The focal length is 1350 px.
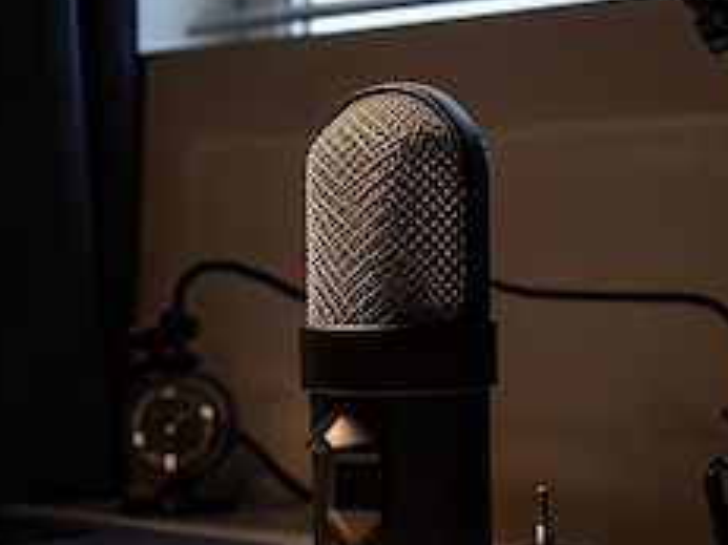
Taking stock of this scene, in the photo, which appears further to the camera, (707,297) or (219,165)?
(219,165)

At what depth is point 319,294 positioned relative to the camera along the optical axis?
0.50 metres

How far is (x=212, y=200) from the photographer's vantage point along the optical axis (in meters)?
1.12

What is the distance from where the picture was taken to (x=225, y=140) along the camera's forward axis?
43.8 inches

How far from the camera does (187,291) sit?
113 cm

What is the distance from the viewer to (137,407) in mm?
1040

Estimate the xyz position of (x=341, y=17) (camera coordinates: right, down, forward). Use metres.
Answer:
(-0.02, -0.21, 1.14)

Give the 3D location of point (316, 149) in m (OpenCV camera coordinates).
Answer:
(-0.02, -0.05, 0.50)

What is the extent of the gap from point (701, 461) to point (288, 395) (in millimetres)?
326

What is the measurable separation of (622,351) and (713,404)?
7cm

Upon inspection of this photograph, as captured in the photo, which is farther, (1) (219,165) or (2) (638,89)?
(1) (219,165)

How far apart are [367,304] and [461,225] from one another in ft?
0.14

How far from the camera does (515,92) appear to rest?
983 millimetres

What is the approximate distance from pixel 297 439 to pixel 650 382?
289mm

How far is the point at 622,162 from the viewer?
37.2 inches

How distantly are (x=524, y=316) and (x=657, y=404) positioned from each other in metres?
0.11

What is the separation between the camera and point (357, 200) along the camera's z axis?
0.48 m

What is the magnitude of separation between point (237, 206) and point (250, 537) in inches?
12.1

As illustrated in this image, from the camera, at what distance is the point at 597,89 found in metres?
0.96

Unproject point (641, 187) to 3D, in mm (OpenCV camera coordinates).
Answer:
(183, -56, 941)
